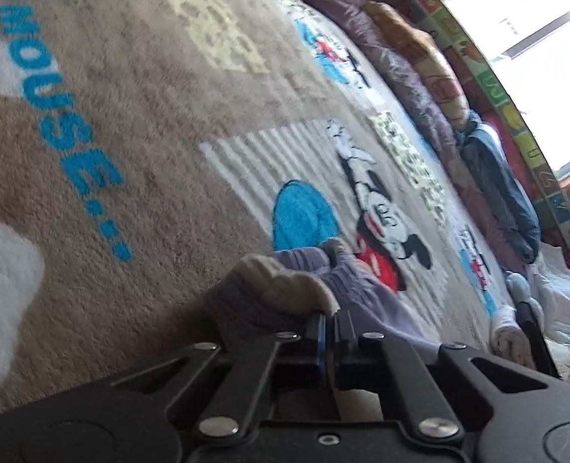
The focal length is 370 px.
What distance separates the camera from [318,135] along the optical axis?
1.436ft

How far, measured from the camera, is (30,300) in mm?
119

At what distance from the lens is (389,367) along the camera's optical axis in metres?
0.085

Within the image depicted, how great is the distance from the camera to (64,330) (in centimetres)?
12.5

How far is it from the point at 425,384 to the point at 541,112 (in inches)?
77.02

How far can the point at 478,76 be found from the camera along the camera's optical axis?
4.609 ft

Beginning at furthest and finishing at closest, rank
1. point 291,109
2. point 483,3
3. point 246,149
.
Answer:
1. point 483,3
2. point 291,109
3. point 246,149

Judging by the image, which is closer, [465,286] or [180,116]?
[180,116]

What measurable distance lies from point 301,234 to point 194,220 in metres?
0.102

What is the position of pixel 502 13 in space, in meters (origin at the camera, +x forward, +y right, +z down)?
(1.332, 1.002, -1.060)

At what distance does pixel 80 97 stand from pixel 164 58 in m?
0.107

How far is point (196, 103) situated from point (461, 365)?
0.851 feet

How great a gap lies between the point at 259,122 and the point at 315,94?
21.8cm

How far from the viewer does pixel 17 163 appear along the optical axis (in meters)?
0.138

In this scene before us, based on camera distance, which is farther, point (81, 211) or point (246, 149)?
point (246, 149)

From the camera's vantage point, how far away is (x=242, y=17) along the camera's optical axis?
1.516 feet

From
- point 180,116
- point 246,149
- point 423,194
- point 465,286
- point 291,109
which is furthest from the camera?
point 423,194

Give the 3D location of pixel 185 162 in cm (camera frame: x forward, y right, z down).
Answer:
(23.1, -6.4, -4.4)

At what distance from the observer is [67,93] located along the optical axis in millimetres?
176

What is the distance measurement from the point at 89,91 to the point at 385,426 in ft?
0.734

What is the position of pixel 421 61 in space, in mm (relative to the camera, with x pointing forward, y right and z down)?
(1198, 482, -627)

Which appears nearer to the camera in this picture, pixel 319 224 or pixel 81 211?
pixel 81 211

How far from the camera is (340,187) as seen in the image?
403 mm
